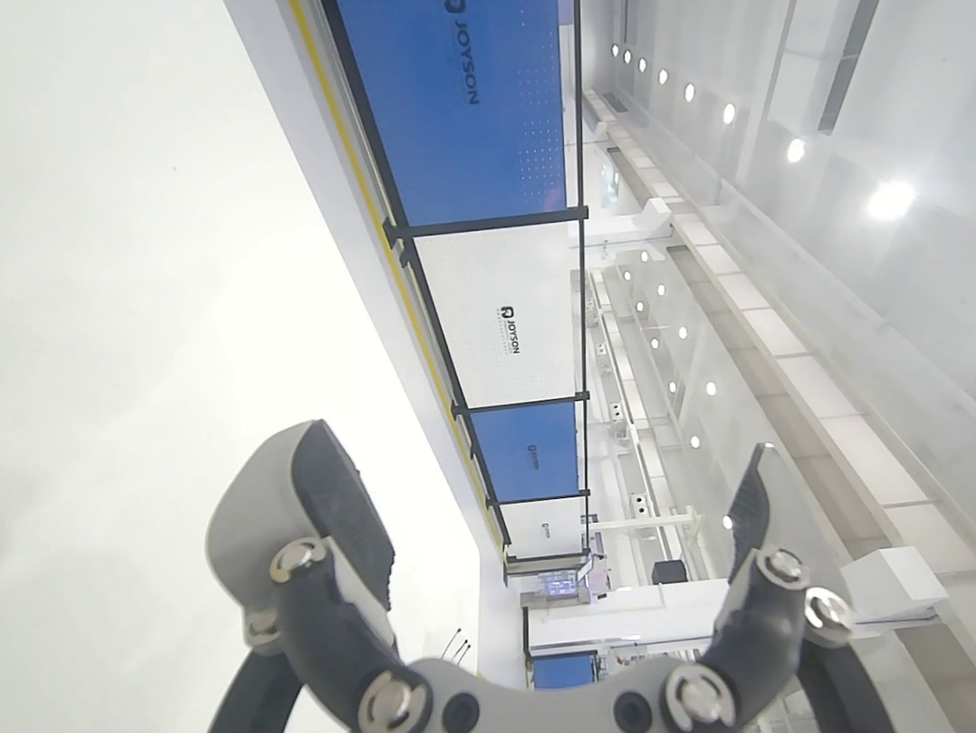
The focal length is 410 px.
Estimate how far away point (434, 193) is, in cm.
214.2
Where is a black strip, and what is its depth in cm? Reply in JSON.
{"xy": [543, 216], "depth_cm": 192.1}
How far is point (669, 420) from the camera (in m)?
6.276
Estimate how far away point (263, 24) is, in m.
1.329
